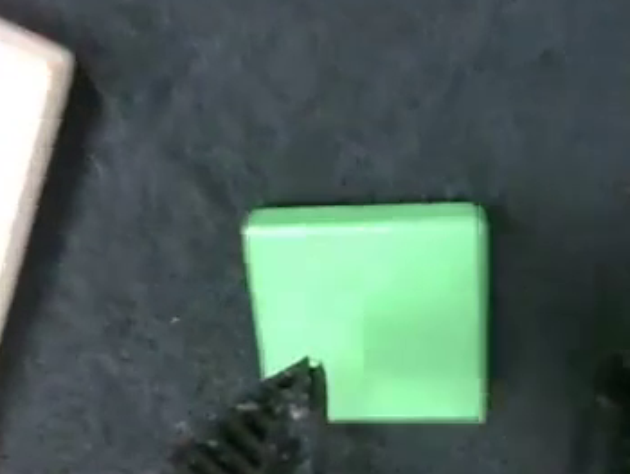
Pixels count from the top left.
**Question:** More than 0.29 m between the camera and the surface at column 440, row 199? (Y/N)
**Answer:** N

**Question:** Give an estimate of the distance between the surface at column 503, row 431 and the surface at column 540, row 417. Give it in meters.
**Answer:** approximately 0.008 m

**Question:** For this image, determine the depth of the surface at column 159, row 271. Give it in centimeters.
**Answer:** approximately 13.9 cm

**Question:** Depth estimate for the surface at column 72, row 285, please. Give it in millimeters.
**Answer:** approximately 142 mm

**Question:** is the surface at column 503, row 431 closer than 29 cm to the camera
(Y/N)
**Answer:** Y

